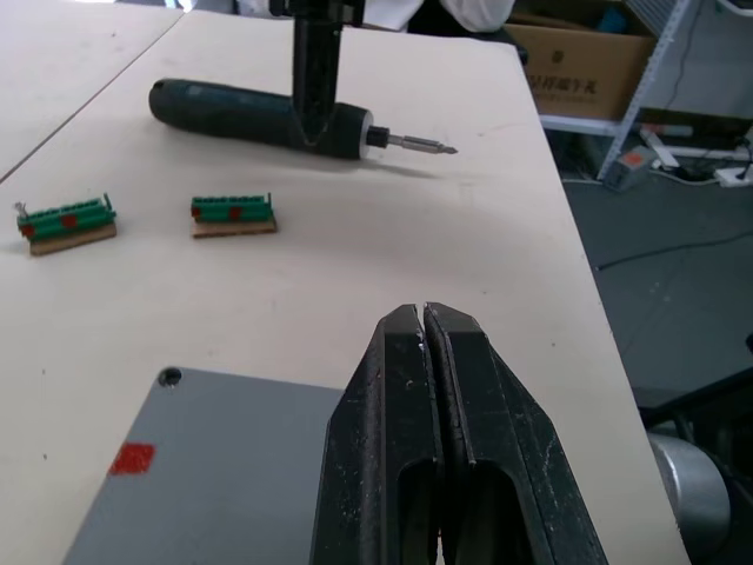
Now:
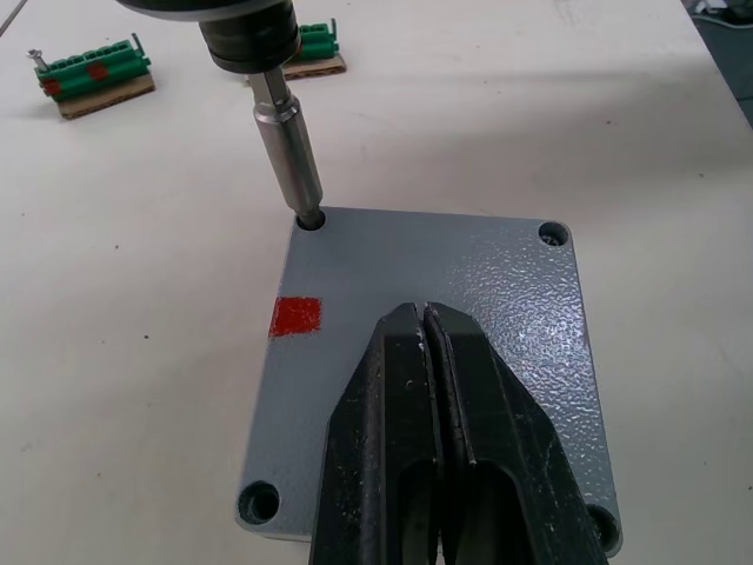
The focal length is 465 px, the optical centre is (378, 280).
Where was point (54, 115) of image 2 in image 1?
[25, 252]
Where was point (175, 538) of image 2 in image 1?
out of view
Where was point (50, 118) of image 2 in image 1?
[21, 254]
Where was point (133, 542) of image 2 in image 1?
out of view
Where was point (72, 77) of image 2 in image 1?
[46, 224]
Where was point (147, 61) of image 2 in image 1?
[113, 214]
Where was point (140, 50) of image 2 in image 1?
[108, 205]
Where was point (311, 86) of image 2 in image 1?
[243, 243]
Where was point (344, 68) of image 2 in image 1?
[275, 230]
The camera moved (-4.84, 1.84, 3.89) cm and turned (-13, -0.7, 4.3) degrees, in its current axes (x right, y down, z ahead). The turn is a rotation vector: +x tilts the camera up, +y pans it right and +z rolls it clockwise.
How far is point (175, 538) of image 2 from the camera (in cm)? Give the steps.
Same point in image 1: out of view, so can't triangulate
Depth by eye ≈ 12.7 cm
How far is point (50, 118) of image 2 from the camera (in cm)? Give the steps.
Same point in image 1: (21, 254)
Lens distortion: too large to triangulate
Depth by eye ≈ 21.6 cm
